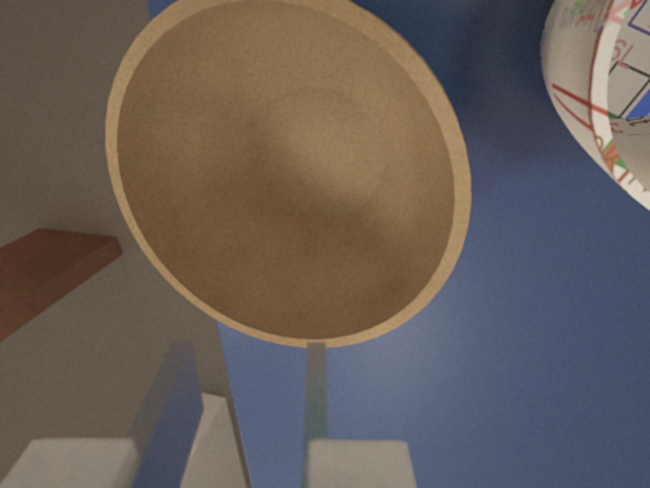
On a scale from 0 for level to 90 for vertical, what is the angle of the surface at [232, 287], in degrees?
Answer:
82
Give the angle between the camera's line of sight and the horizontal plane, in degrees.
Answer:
57
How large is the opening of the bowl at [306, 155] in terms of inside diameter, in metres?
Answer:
0.130
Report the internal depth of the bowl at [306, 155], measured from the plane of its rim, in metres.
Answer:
0.061
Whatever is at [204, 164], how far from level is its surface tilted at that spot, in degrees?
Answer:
52
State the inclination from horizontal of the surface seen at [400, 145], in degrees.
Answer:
38
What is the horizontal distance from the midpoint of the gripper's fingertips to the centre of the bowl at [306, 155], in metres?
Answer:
0.025
